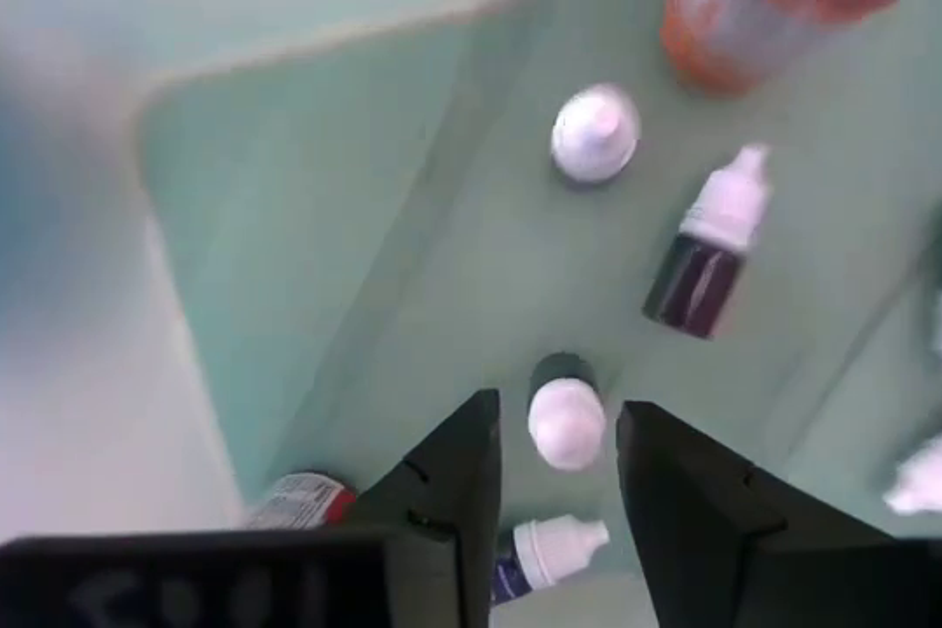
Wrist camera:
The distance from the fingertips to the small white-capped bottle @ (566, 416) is 13 millimeters.
